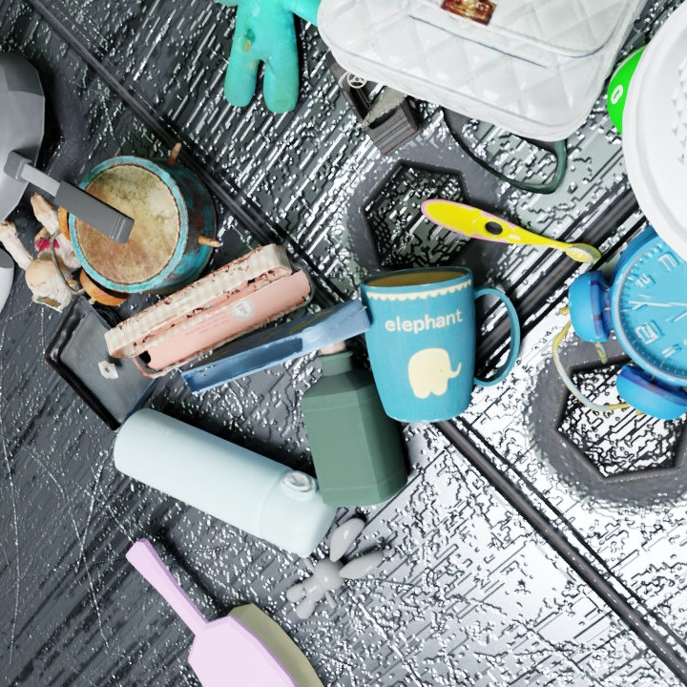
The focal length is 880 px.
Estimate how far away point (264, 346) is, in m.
0.667
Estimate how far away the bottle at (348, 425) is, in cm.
69.8
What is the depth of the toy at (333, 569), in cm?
75.4
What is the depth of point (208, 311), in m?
0.720
